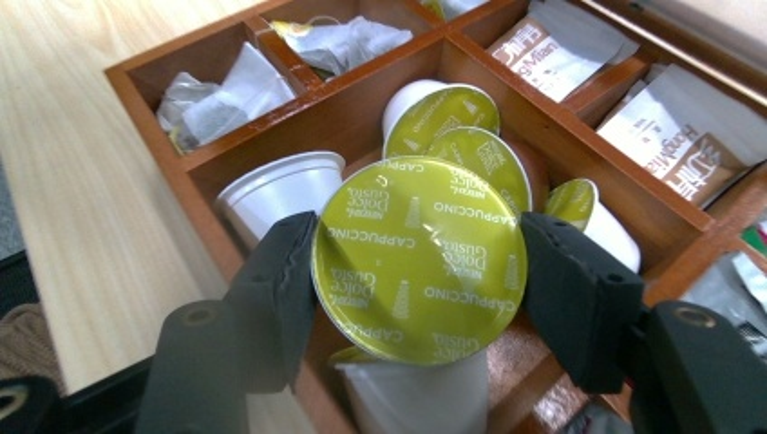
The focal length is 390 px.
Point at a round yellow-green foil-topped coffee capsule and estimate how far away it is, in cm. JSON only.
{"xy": [418, 255], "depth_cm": 8.6}
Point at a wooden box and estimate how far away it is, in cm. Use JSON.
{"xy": [328, 120], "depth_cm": 16.3}
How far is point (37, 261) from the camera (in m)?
0.176
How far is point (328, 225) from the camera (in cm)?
9.0
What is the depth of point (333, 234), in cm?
8.9
